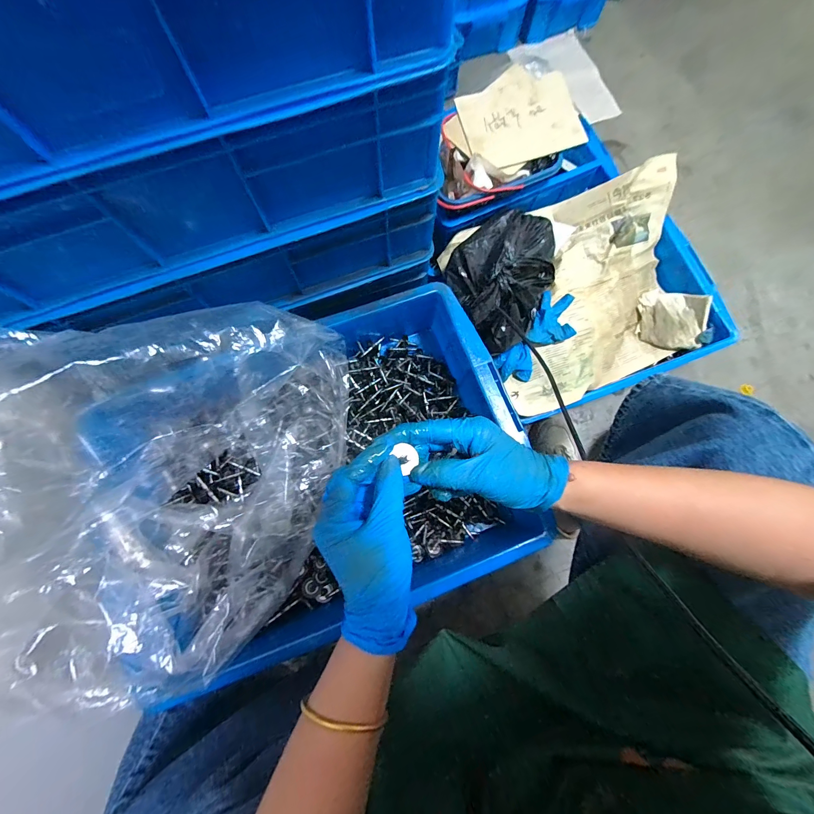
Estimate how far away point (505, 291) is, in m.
0.546
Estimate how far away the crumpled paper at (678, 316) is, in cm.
74.6
